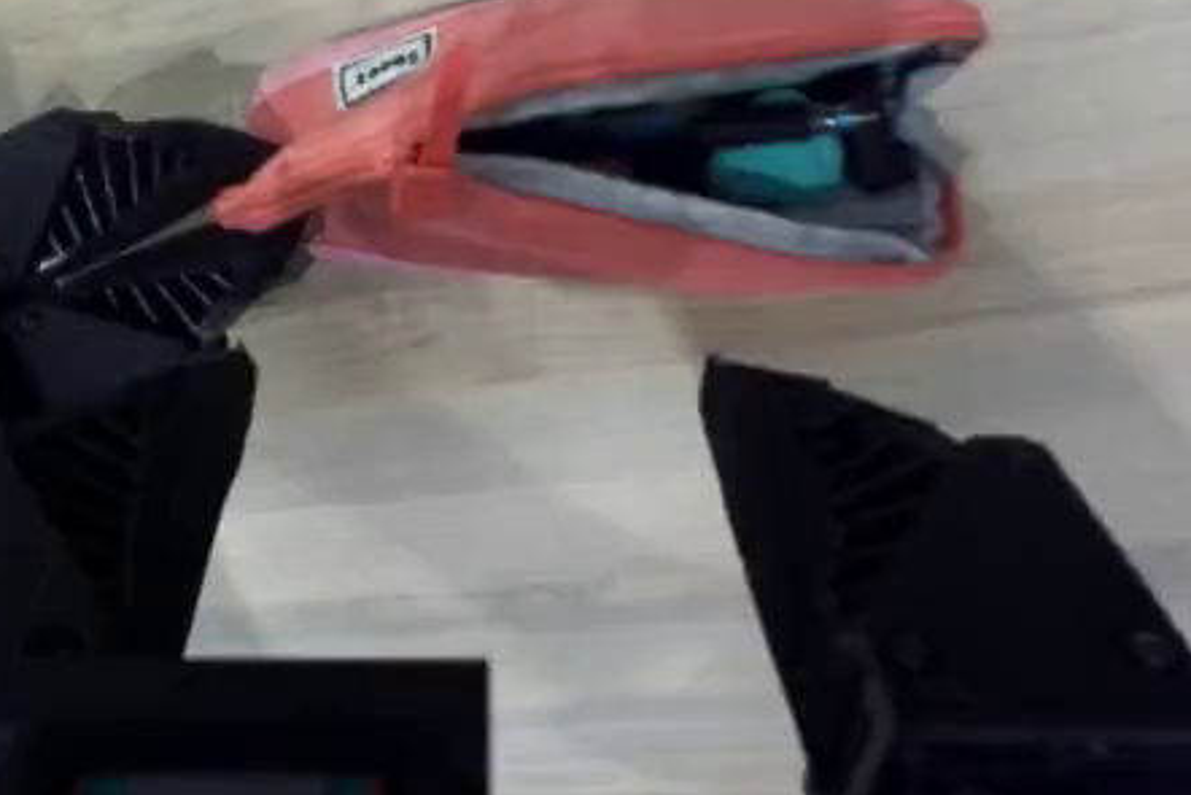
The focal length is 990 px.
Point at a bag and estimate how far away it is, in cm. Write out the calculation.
Pixel: (672, 144)
Edges: (263, 83), (936, 152)
Apparent size = √((936 − 263)² + (152 − 83)²) = 677 px
Physical size ≈ 21.3 cm
Depth = focal length × physical size ÷ apparent size = 990 × 21.3 ÷ 677 = 31.1 cm
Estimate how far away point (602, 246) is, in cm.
28.4
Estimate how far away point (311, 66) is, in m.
0.33
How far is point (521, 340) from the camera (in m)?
0.38
